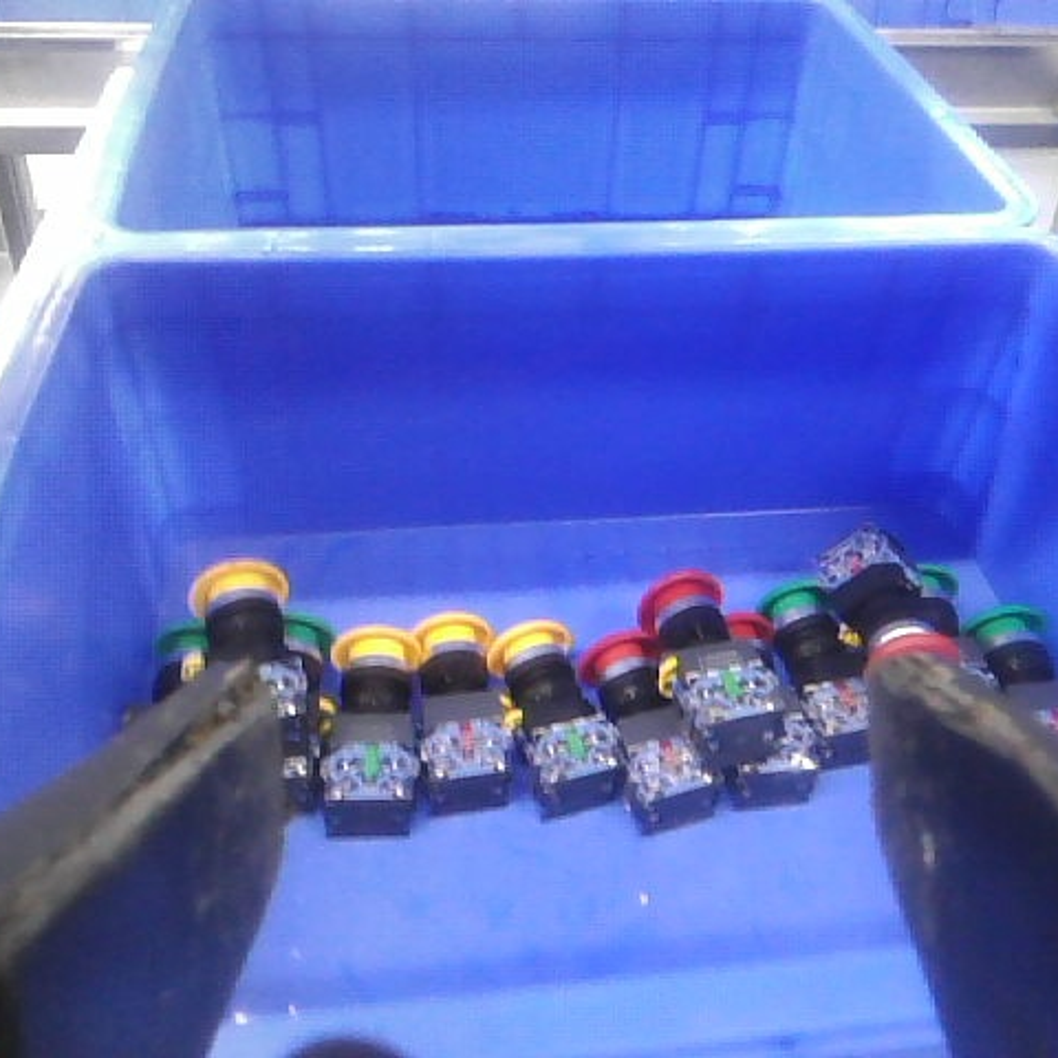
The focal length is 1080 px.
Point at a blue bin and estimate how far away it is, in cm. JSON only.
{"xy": [470, 115], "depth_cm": 73.5}
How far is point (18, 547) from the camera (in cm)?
33.6
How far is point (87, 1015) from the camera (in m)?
0.073
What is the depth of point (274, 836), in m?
0.105
